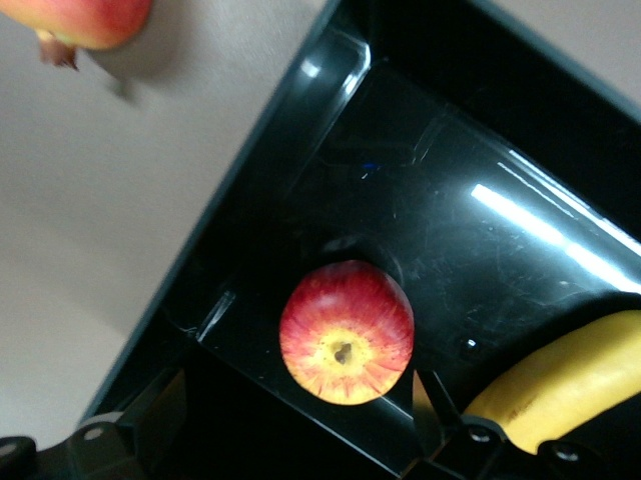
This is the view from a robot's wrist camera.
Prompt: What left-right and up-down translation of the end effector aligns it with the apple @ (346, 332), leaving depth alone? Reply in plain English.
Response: Jog 2.1 cm right and 2.0 cm up.

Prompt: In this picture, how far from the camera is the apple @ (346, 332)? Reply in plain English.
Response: Looks like 17.9 cm.

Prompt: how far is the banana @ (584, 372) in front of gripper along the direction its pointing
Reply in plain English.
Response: About 3.8 cm.

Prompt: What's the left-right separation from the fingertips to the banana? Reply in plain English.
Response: 14.7 cm right, more or less.

